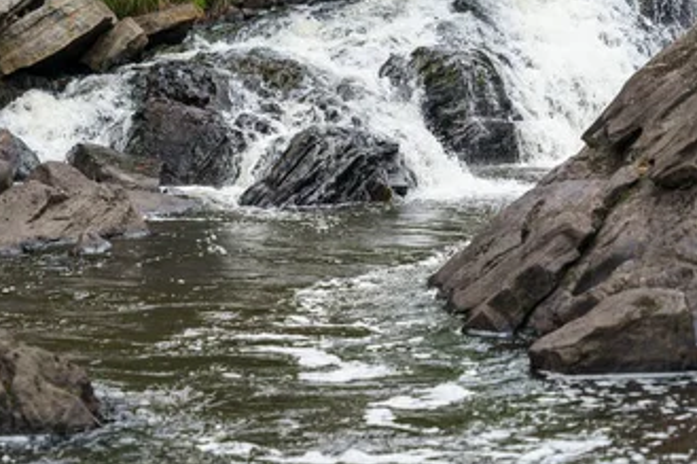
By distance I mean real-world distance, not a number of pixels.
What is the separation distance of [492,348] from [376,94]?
1395cm

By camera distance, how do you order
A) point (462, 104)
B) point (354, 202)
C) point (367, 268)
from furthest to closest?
point (462, 104), point (354, 202), point (367, 268)

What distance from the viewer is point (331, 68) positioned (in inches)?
993

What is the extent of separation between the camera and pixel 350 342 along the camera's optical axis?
11596 millimetres

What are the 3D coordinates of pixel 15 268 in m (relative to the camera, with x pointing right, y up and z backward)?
(-3.30, -0.36, -15.49)

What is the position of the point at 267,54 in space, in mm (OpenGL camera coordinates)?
(-1301, 2879, -25356)

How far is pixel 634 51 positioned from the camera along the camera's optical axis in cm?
2744

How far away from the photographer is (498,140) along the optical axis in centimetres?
2464

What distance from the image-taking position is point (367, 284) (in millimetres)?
14228

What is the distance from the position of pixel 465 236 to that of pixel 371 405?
26.1ft

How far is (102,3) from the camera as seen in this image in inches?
1018

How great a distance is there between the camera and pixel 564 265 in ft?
38.0

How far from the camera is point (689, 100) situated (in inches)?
488

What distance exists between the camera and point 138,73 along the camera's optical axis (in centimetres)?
2451

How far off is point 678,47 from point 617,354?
12.9ft

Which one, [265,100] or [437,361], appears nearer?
[437,361]

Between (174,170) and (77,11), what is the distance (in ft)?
13.1

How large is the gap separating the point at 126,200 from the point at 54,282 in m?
3.91

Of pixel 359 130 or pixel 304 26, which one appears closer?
pixel 359 130

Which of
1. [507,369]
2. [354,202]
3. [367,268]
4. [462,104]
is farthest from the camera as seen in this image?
[462,104]

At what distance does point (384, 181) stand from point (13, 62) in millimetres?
6818

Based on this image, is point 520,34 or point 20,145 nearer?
point 20,145

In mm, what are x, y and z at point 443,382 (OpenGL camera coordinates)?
(614, -971, -10223)
